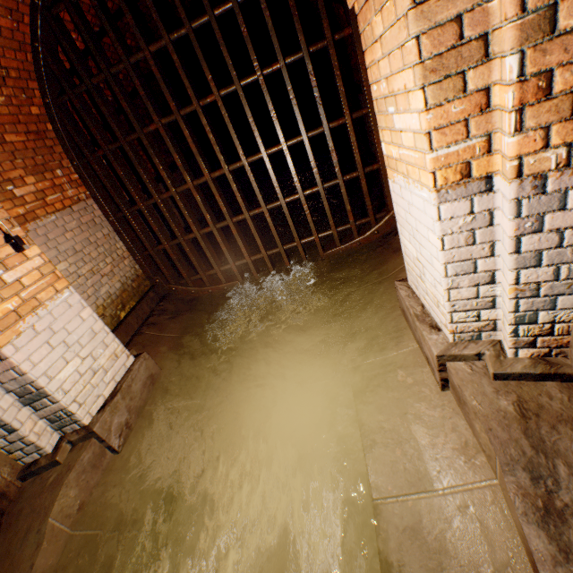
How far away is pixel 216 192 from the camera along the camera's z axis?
14.1 feet

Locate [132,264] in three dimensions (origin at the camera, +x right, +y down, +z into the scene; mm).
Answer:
(-2602, -372, 4855)

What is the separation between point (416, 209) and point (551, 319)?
0.94 m

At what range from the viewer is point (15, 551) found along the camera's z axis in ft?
6.88

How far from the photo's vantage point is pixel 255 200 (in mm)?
11148

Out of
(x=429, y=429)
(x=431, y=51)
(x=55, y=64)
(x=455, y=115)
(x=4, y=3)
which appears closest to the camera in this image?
(x=431, y=51)

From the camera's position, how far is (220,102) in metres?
3.72

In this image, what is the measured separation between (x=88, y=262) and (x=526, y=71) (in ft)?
15.6

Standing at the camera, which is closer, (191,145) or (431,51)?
(431,51)

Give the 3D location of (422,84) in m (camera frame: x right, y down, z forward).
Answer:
(0.60, -0.89, 1.27)

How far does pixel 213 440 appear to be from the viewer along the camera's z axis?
2764 mm

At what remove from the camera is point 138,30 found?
11.1 ft

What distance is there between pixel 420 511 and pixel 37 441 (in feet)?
10.1

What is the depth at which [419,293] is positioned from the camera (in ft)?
8.00

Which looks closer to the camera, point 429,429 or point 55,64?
point 429,429

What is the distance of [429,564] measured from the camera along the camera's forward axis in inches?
57.9

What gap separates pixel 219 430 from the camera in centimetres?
284

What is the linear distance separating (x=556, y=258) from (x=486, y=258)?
0.30 m

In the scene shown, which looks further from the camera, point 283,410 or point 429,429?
point 283,410

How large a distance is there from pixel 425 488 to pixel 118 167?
5075mm

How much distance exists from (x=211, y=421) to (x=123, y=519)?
3.22 feet

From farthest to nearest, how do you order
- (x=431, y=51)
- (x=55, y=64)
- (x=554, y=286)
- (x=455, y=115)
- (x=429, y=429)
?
1. (x=55, y=64)
2. (x=429, y=429)
3. (x=554, y=286)
4. (x=455, y=115)
5. (x=431, y=51)

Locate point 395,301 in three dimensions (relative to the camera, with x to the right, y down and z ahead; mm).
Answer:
(1209, 164, 3184)
